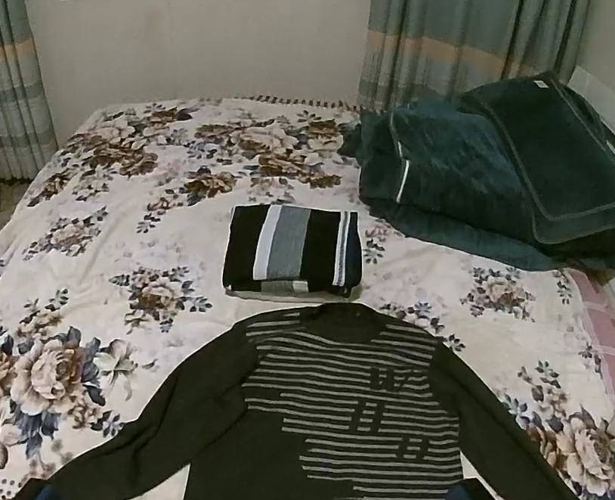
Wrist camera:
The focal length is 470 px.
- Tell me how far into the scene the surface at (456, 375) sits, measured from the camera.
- 77 cm.
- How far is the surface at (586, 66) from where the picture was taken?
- 138 cm.
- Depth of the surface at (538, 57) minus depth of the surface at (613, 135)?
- 25 cm.
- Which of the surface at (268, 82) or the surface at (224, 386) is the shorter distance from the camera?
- The surface at (224, 386).
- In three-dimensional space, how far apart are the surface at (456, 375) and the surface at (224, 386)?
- 41 cm.
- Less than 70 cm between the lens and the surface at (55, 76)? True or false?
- False.
